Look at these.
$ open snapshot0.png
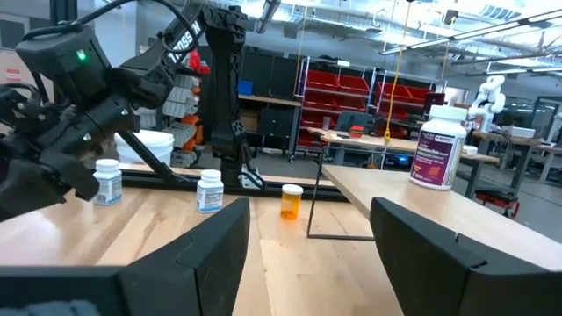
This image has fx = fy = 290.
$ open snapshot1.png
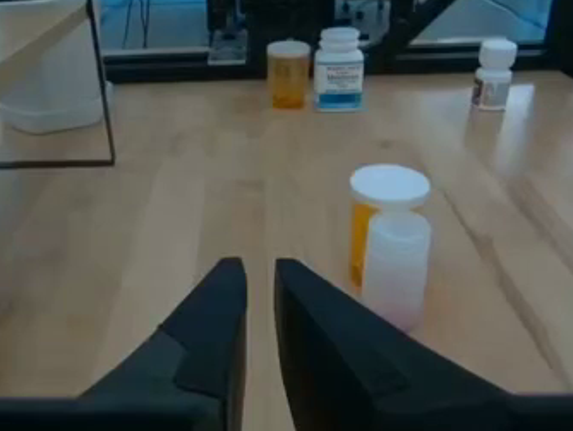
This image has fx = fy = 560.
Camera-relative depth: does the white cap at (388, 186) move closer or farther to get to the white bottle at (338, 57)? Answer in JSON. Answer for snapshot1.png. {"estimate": "farther"}
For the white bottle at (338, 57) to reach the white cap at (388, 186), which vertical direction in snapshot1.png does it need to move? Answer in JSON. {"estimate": "down"}
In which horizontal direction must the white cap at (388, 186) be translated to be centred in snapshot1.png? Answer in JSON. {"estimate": "left"}
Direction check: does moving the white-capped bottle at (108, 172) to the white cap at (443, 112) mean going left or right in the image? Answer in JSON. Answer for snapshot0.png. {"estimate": "right"}
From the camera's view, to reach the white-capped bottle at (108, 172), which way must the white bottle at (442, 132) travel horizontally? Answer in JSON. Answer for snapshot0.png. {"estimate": "left"}
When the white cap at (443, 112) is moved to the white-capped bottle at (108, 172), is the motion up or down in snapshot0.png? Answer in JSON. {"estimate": "down"}
